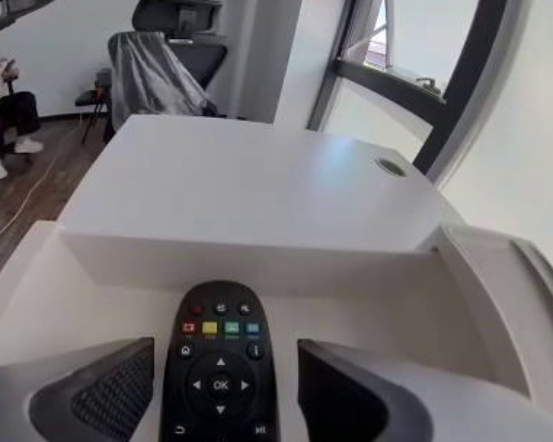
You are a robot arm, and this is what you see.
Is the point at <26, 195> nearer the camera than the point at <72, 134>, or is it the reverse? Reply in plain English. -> The point at <26, 195> is closer to the camera.
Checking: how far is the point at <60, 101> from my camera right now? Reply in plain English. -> Somewhere near 155.6 centimeters.
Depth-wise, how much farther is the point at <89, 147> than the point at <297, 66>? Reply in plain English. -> 25.8 centimeters behind.
